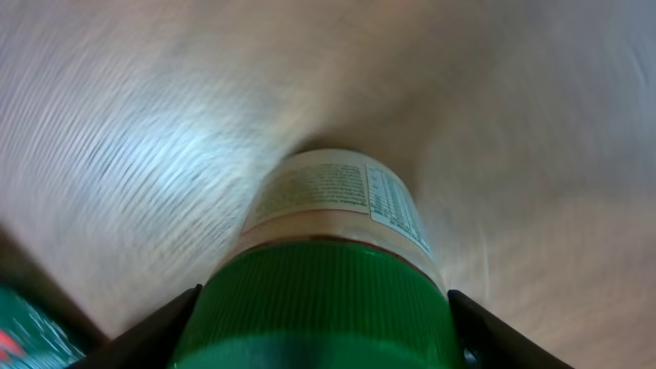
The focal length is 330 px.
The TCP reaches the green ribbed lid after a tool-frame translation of 2 mm to the left, 28 mm up and 28 mm back.
